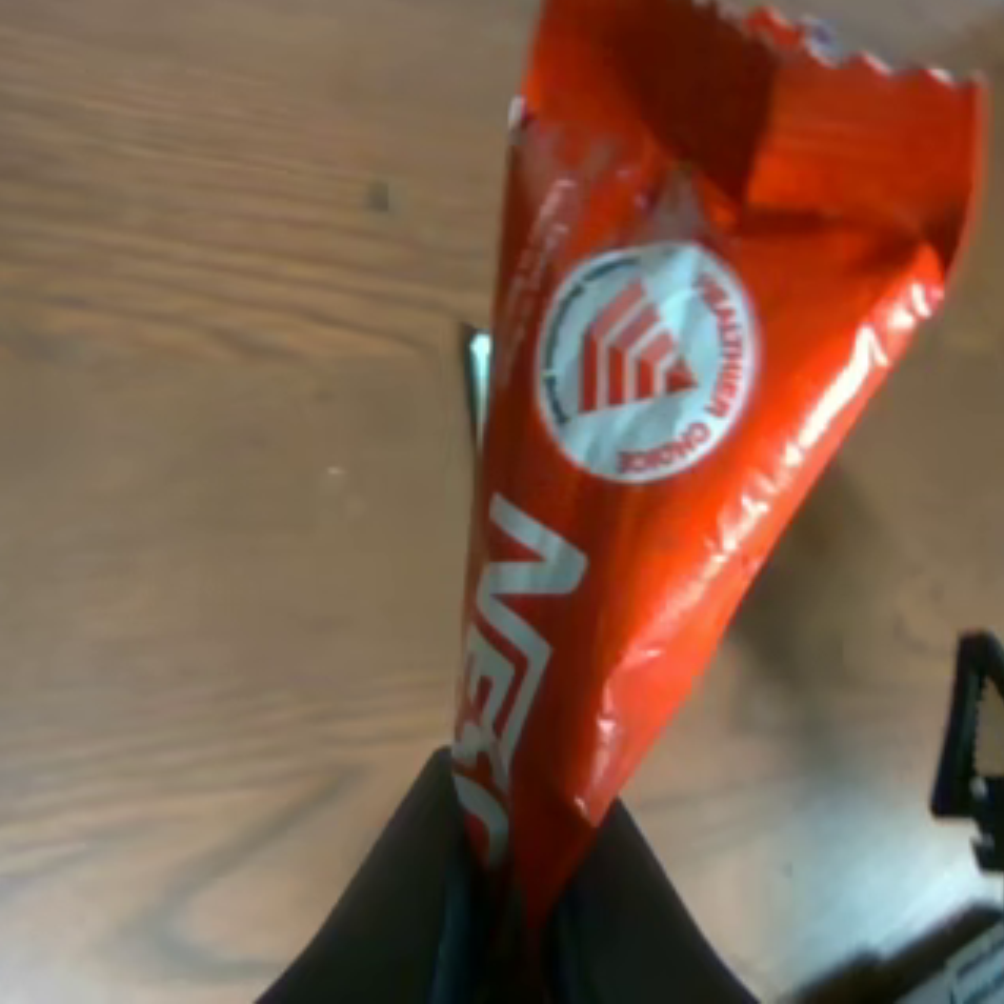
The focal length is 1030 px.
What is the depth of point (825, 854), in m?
0.609
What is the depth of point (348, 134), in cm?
49.3
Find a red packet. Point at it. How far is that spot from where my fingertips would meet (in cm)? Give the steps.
Where the fingertips would meet: at (485, 800), depth ≈ 9.5 cm
Red packet: at (737, 187), depth ≈ 6.5 cm
Ahead = object depth - fingertip depth = 6.5 - 9.5 = -3.0 cm
Right of the fingertips ≈ 1.6 cm
Down from the fingertips ≈ -4.9 cm
Straight-line distance = √(ahead² + right² + down²) = √((-3.0)² + 1.6² + (-4.9)²) = 6.0 cm
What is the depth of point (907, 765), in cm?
67.2
